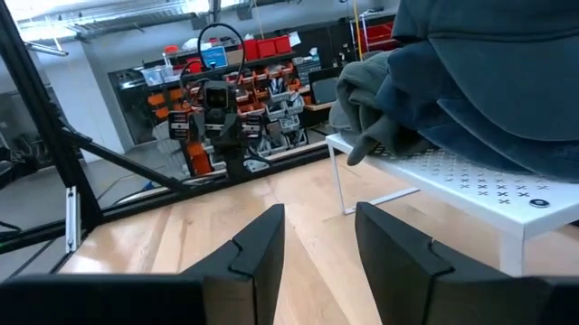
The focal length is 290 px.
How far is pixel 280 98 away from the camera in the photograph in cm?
237.5

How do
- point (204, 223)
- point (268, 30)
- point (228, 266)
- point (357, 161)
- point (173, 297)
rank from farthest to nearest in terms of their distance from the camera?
point (268, 30) > point (204, 223) > point (357, 161) > point (228, 266) > point (173, 297)

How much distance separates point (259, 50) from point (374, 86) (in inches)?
85.90

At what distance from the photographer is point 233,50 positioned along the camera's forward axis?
7.482 feet

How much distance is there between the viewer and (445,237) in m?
0.38

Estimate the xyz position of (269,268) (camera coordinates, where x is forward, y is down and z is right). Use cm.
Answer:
(7.2, 2.6, -0.5)

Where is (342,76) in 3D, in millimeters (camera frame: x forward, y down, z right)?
(328, -100, 59)

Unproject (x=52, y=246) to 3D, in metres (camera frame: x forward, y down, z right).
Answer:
(0.642, 0.183, -0.533)

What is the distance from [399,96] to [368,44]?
17.843 feet

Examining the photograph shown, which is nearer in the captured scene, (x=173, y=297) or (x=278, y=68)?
(x=173, y=297)

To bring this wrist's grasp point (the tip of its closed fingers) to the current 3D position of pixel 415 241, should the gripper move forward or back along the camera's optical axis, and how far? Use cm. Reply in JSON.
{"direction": "back", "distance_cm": 3.8}

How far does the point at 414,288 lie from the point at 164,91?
9.524ft

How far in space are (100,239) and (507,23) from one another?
75.2 cm

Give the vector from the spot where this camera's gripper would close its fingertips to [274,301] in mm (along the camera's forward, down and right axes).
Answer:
(-27, 21, -15)

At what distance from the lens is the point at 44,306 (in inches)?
1.38

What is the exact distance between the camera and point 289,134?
8.180ft

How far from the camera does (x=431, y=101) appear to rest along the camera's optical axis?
0.27 meters

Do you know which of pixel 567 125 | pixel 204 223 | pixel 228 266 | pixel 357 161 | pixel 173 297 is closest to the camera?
pixel 173 297

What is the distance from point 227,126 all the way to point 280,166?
0.27 m

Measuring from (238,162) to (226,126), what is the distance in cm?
22.1

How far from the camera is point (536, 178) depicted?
0.21 metres

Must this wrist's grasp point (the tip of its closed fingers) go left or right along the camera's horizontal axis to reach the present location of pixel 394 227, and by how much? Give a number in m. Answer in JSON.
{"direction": "right", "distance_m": 0.019}

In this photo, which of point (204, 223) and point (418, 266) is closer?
point (418, 266)

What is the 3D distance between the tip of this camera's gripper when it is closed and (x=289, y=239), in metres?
0.37

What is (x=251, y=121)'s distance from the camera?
59.3cm

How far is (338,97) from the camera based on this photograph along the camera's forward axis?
0.34m

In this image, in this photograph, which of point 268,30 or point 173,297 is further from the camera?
point 268,30
